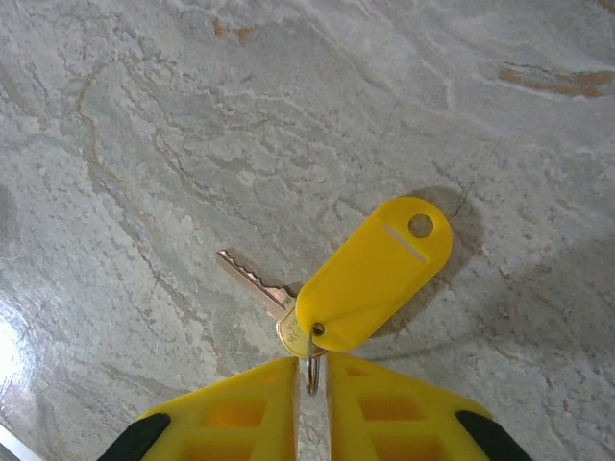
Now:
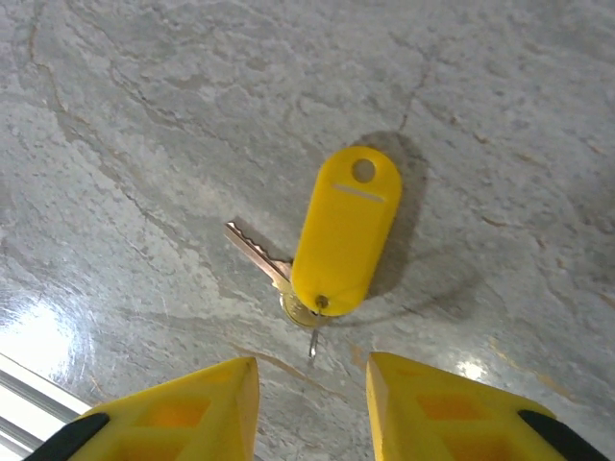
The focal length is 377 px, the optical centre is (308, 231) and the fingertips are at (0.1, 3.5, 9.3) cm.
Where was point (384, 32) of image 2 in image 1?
[428, 160]
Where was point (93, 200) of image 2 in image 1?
[106, 252]
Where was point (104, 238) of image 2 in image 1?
[107, 292]
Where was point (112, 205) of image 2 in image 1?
[125, 261]
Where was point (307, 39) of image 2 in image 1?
[354, 151]
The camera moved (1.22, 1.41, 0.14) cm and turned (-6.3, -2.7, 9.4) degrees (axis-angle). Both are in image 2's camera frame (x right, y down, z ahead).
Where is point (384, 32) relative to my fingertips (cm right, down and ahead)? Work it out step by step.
Match in image 1: (428, 160)
Lens distortion: small
Corrected for the turn = (428, 160) rotated by (6.3, 2.7, -9.4) degrees = (434, 93)
Disparity in y = 93 - 32 = 61 px
Pixels from centre = 93 - 231 = -138 px
Depth = (focal length × move down - pixels from centre × move ahead) / disparity = (377 × 1.41 - (-138) × 0.14) / 61 = (531.57 - (-19.32)) / 61 = 550.89 / 61 = 9.0 cm
Right of the camera = (x - centre x) × depth / focal length = (384 - 308) × 9.0 / 377 = 1.8 cm
Down from the camera = (y - centre y) × depth / focal length = (32 - 231) × 9.0 / 377 = -4.8 cm
From the fingertips = (right, down, depth) - fingertips = (1.8, -4.8, 9.0) - (0.1, 3.5, 9.3) = (1.7, -8.3, -0.3) cm
Between the fingers? no
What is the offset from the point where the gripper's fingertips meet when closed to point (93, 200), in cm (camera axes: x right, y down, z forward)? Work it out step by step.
Match in image 1: (106, 252)
Lens distortion: small
Corrected for the turn = (106, 252) rotated by (6.3, 2.7, -9.4) degrees = (132, 241)
Disparity in y = 241 - 200 = 41 px
Pixels from centre = 241 - 231 = 10 px
Depth = (focal length × move down - pixels from centre × move ahead) / disparity = (377 × 1.41 - 10 × 0.14) / 41 = (531.57 - 1.4) / 41 = 530.17 / 41 = 12.9 cm
Right of the camera = (x - centre x) × depth / focal length = (93 - 308) × 12.9 / 377 = -7.4 cm
Down from the camera = (y - centre y) × depth / focal length = (200 - 231) × 12.9 / 377 = -1.1 cm
From the fingertips = (right, down, depth) - fingertips = (-7.4, -1.1, 12.9) - (0.1, 3.5, 9.3) = (-7.5, -4.6, 3.6) cm
Between the fingers? no
